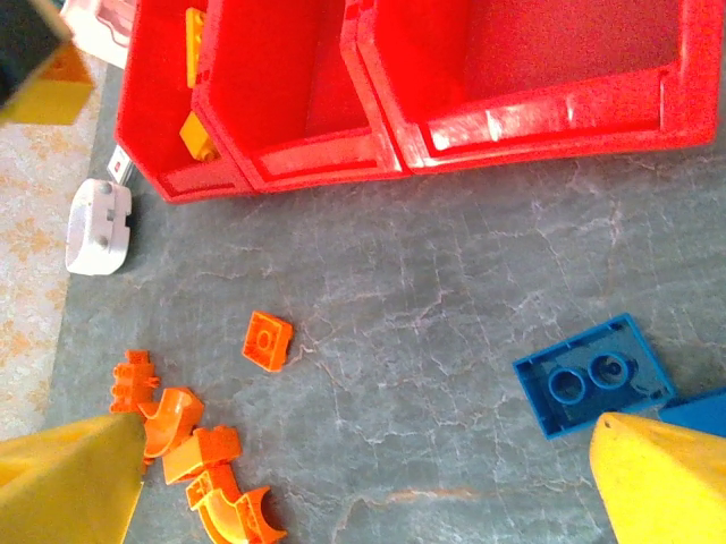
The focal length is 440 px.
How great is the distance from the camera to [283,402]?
0.962ft

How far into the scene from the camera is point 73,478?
0.071 metres

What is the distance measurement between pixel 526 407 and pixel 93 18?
16.65 inches

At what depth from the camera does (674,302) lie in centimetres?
17.0

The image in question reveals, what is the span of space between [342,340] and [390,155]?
11.5 centimetres

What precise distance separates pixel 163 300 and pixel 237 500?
204 mm

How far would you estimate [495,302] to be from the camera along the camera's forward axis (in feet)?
0.702

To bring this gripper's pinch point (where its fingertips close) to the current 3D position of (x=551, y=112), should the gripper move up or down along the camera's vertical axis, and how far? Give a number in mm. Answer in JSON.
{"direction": "up", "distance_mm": 95}

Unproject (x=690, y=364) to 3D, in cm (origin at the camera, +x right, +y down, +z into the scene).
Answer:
(12.0, 3.6, 16.4)

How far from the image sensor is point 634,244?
0.181m

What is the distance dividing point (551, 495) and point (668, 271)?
0.342 feet

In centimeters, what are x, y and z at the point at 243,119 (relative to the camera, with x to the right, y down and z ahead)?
(-7.6, -9.2, 27.2)

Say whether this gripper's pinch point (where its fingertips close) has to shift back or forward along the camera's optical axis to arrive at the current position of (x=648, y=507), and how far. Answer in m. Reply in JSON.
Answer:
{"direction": "back", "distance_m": 0.018}

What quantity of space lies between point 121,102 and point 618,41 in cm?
33.0

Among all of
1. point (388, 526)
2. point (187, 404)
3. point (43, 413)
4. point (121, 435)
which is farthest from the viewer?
point (43, 413)

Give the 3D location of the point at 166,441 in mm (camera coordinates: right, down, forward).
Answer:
(-158, 136, 345)

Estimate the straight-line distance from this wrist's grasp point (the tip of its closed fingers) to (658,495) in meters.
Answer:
0.052

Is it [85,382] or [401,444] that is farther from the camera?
[85,382]

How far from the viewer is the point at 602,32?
0.198m

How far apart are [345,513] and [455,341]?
4.72 inches

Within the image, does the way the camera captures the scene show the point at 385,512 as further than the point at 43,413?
No

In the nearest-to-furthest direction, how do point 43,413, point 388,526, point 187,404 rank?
point 388,526, point 187,404, point 43,413

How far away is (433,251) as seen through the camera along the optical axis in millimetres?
239

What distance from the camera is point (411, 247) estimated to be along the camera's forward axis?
249 millimetres

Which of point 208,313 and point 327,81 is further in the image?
point 208,313

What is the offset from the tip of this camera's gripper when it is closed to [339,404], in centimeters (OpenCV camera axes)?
(-1.7, 4.6, 17.1)

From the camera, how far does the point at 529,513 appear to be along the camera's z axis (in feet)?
0.625
